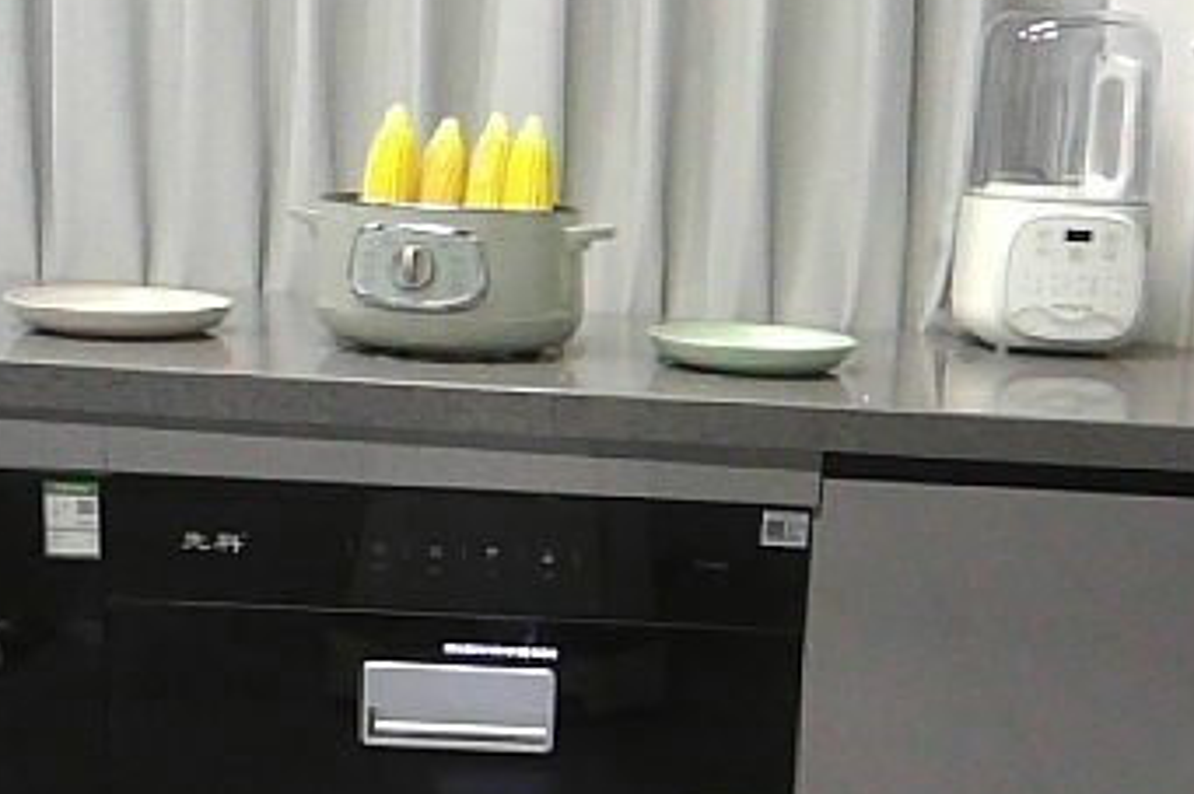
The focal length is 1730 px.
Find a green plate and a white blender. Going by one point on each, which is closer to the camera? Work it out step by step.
Green plate: at (754, 348), depth ≈ 156.7 cm
White blender: at (1062, 180), depth ≈ 191.6 cm
Comparison: 156.7 < 191.6
Closer: green plate
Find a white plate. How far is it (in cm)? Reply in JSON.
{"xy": [113, 309], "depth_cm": 157.5}
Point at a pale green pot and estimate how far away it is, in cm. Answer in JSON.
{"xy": [453, 278], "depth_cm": 151.3}
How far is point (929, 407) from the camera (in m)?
1.47
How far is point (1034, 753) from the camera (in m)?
1.52
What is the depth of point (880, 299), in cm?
205.3
